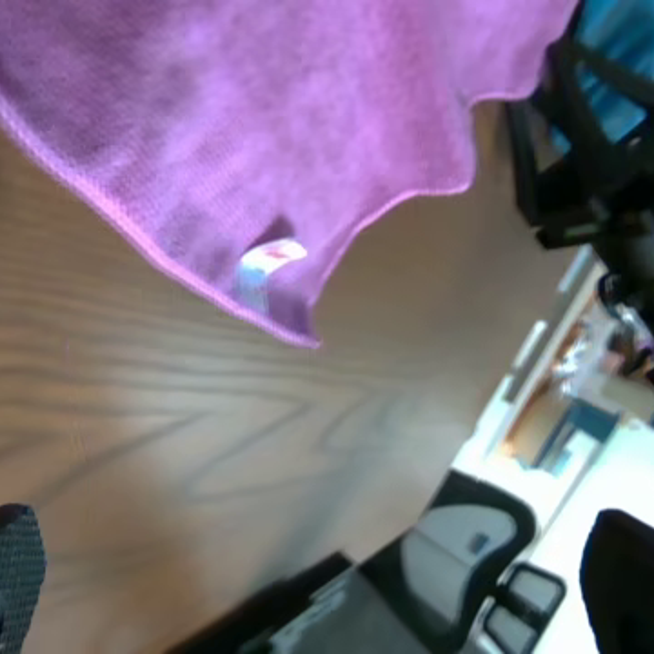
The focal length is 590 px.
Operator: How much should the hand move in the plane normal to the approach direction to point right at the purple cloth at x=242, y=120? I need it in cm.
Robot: You'd move 2.1 centimetres to the left and 4.8 centimetres up.
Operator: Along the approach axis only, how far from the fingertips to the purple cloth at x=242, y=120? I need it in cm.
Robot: That'd be 13.4 centimetres.
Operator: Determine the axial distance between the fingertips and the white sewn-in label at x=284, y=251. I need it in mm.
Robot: 163 millimetres along the approach axis.
